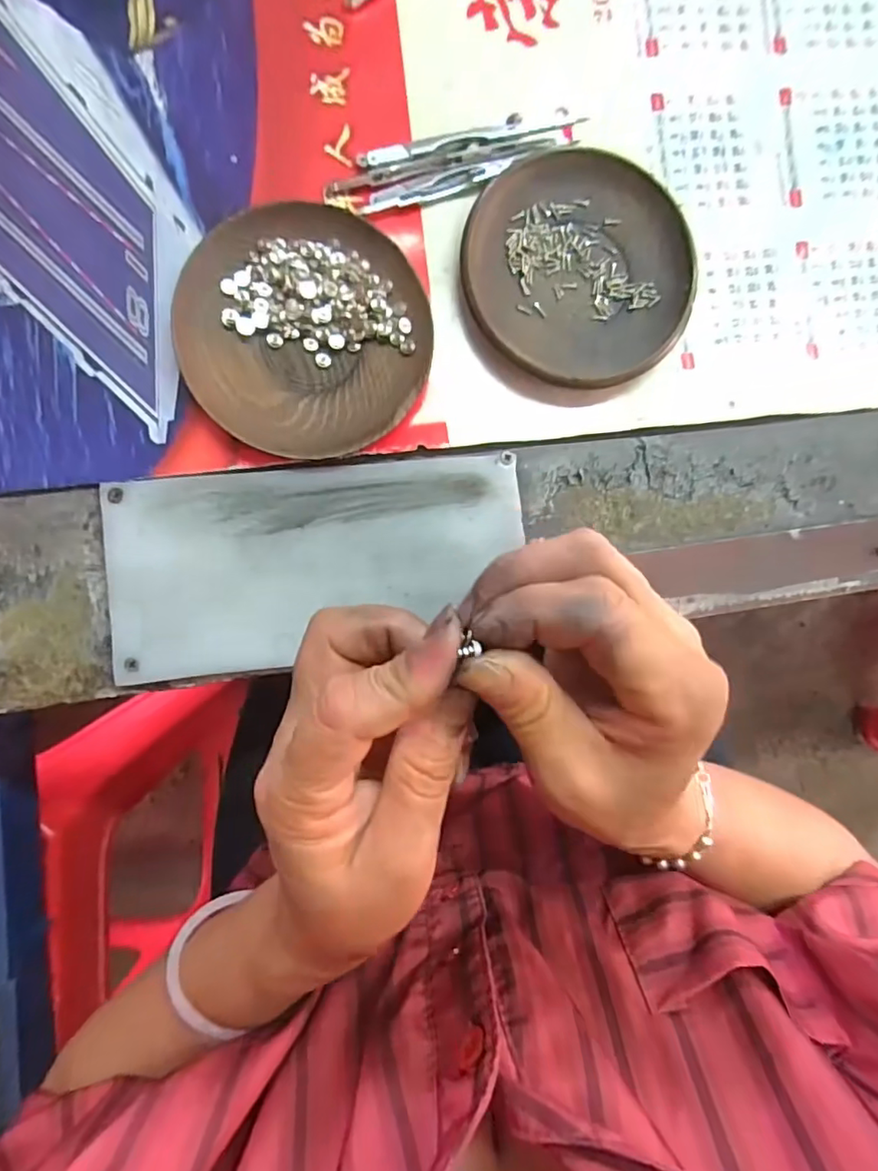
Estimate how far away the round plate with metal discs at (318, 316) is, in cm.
27.2
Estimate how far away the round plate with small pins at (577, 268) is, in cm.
28.5
